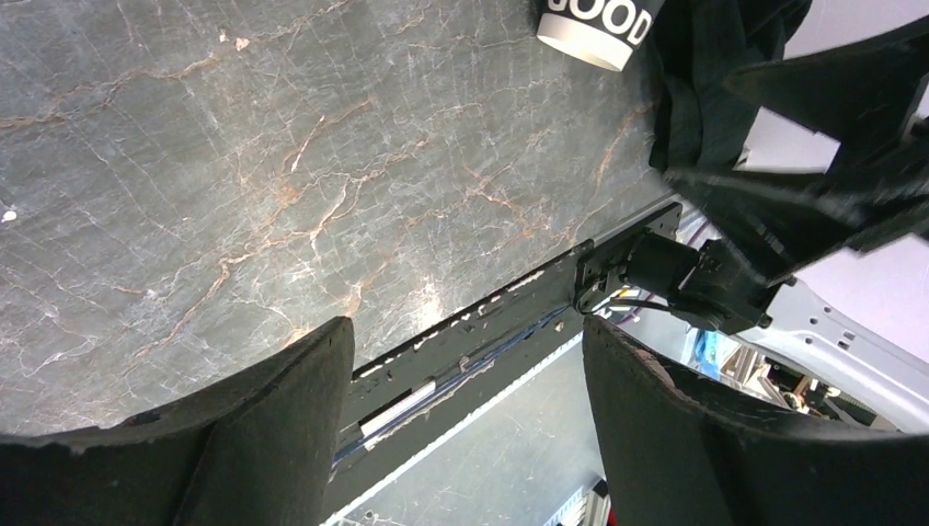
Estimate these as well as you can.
Looking at the gripper, is the dark paper cup off to its left or its right? Return JSON.

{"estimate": "right"}

how far ahead of the gripper tips is the dark paper cup along its axis
[centimeters] Return JSON.

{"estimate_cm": 20}

